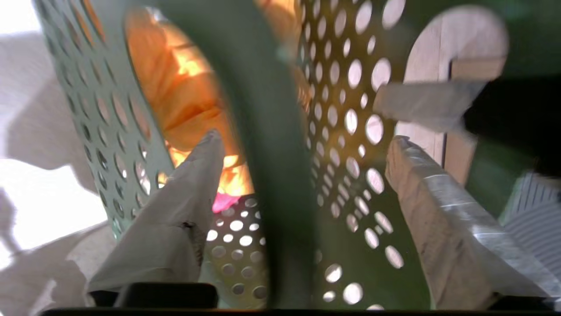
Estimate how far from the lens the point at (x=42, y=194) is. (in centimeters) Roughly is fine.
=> 36 centimetres
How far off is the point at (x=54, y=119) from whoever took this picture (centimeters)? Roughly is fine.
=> 35 centimetres
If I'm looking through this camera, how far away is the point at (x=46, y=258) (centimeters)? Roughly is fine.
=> 38 centimetres
